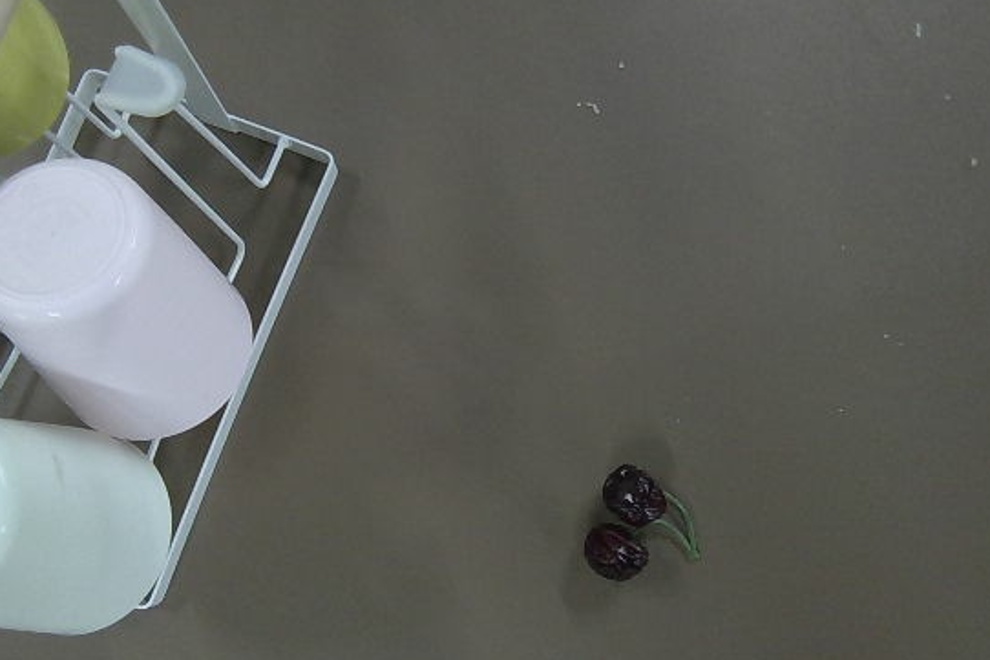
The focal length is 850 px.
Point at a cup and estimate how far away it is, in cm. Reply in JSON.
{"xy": [125, 317], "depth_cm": 25.1}
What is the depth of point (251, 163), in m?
0.413
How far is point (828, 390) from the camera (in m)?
0.391
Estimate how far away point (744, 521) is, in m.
0.384
